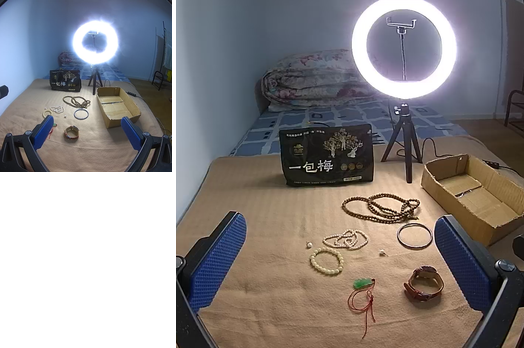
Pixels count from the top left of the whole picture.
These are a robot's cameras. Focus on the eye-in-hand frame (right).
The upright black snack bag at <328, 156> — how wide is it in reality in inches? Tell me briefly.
Approximately 6.0 in.

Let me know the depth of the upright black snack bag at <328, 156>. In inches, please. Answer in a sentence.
It's 23.1 in away.

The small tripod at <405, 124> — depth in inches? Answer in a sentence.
I'd say 23.2 in.

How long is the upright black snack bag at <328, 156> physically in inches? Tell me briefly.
About 9.4 in.

